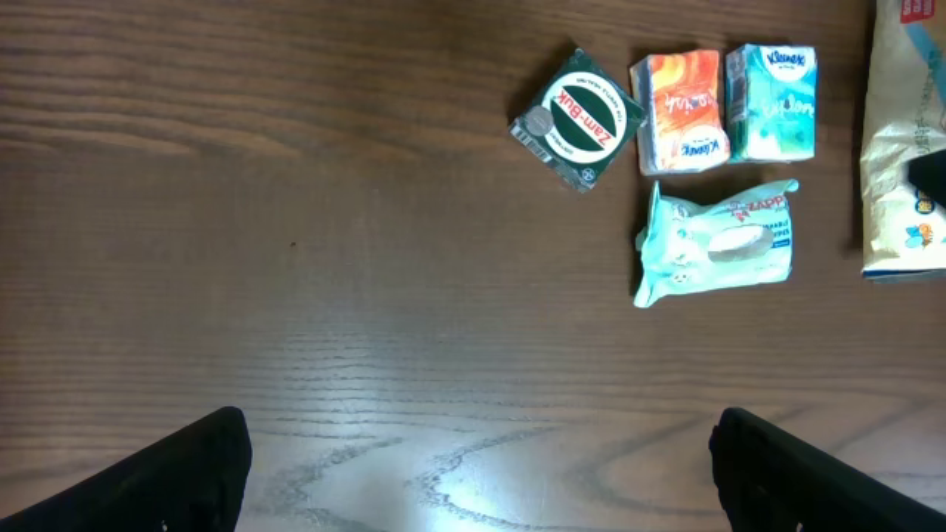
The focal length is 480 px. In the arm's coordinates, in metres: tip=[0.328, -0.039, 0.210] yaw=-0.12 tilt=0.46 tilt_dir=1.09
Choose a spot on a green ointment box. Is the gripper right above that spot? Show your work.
Green ointment box: pixel (580, 123)
Spot straight below the gripper: (414, 310)
Gap right in the picture ≈ 0.099 m
Gap up in the picture ≈ 0.119 m
Picture right, in the arm's axes = (cos(yaw), sin(yaw)) = (cos(-0.12), sin(-0.12)) = (0.993, -0.120)
Picture up, in the arm's axes = (-sin(yaw), cos(yaw)) = (0.120, 0.993)
Move = gap right * picture right + gap up * picture up = 0.099 * (0.993, -0.120) + 0.119 * (0.120, 0.993) = (0.113, 0.106) m
New position = tip + move = (0.328, -0.039) + (0.113, 0.106) = (0.441, 0.067) m
Distance to move = sqrt(0.113^2 + 0.106^2) = 0.155 m
Lined up (within 0.02 m)? 0.155 >= 0.02, so no
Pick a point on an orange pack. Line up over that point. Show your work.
Orange pack: pixel (674, 80)
Spot straight below the gripper: (414, 310)
Gap right in the picture ≈ 0.158 m
Gap up in the picture ≈ 0.147 m
Picture right, in the arm's axes = (cos(yaw), sin(yaw)) = (cos(-0.12), sin(-0.12)) = (0.993, -0.120)
Picture up, in the arm's axes = (-sin(yaw), cos(yaw)) = (0.120, 0.993)
Move = gap right * picture right + gap up * picture up = 0.158 * (0.993, -0.120) + 0.147 * (0.120, 0.993) = (0.175, 0.127) m
New position = tip + move = (0.328, -0.039) + (0.175, 0.127) = (0.503, 0.088) m
Distance to move = sqrt(0.175^2 + 0.127^2) = 0.216 m
Already lined up (within 0.02 m)? 0.216 >= 0.02, so no
